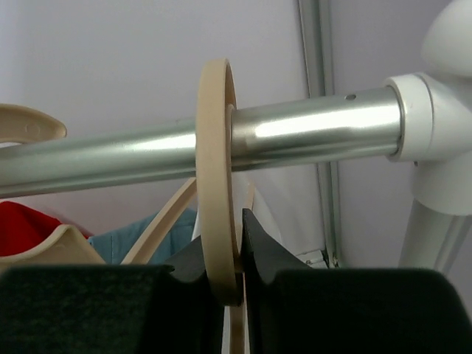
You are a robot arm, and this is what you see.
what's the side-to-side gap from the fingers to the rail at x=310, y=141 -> Right 2.1 centimeters
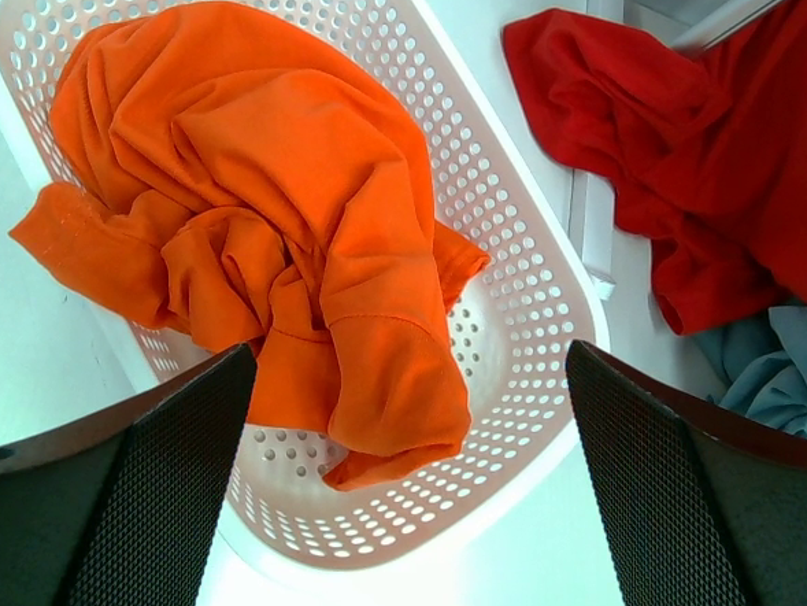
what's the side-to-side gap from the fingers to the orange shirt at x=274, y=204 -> Left 6.6 centimeters
